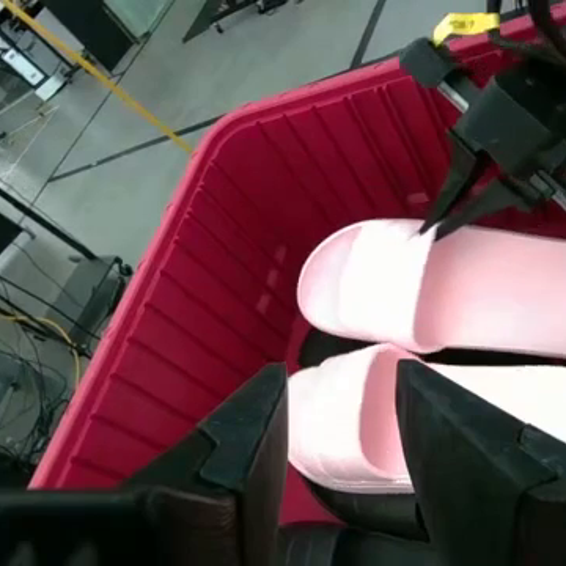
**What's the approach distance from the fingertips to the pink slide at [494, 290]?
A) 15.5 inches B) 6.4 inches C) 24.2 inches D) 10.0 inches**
D) 10.0 inches

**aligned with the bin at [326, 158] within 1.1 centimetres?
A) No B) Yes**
A) No

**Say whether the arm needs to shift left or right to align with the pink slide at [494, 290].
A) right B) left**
A) right

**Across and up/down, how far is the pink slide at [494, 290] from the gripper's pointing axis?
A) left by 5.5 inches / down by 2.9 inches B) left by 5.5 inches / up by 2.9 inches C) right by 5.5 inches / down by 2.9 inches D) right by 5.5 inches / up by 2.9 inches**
C) right by 5.5 inches / down by 2.9 inches

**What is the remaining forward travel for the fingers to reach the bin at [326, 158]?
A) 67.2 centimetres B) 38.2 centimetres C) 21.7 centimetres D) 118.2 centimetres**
B) 38.2 centimetres

